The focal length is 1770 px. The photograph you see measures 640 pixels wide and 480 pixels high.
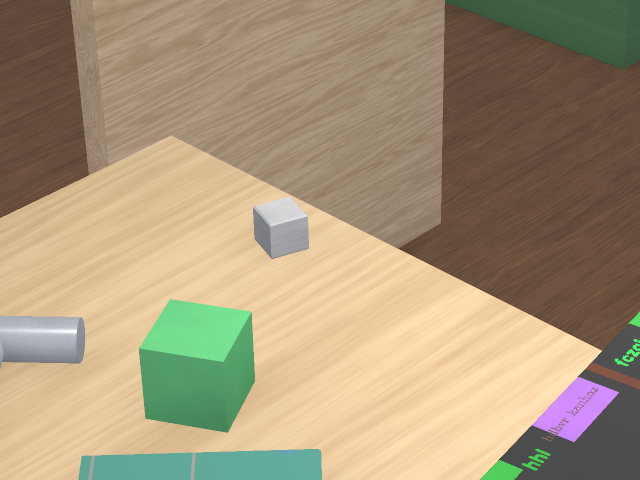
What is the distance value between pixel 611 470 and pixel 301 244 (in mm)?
529

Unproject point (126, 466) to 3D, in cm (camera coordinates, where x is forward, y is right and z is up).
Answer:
(92.8, -10.2, -11.9)

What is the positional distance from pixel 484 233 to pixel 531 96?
433mm

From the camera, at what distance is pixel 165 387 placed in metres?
0.97

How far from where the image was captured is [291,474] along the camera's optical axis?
92.0 cm

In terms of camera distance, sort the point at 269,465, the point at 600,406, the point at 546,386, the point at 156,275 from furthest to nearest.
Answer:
the point at 156,275, the point at 546,386, the point at 269,465, the point at 600,406

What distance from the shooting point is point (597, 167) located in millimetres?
2727

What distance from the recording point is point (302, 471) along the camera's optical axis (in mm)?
922

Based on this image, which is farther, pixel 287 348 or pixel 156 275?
pixel 156 275

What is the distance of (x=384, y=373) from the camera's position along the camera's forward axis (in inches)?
40.01

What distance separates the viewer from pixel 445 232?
2.58 metres

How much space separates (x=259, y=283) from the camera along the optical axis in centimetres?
109.7

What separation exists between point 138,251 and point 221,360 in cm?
20.1

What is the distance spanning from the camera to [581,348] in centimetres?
103.2

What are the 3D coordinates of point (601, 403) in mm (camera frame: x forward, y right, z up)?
(643, 103, -60)

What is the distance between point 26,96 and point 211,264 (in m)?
1.92

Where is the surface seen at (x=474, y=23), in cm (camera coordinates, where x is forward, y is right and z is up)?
(316.3, 27.7, 38.8)

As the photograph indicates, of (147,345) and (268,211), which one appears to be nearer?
(147,345)

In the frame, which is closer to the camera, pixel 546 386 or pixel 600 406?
pixel 600 406

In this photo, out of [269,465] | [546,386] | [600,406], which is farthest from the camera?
[546,386]

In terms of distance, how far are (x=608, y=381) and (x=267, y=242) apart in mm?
486

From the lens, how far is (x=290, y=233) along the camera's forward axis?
3.658 feet

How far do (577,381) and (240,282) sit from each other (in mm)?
467
